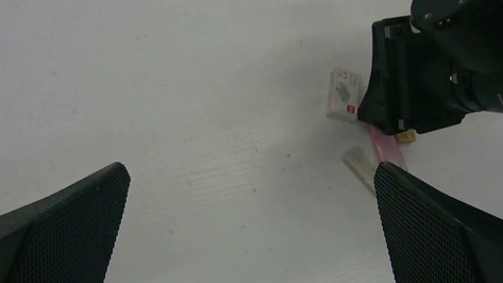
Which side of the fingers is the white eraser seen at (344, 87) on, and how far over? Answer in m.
0.090 right

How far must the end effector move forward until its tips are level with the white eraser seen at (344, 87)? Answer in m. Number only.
0.242

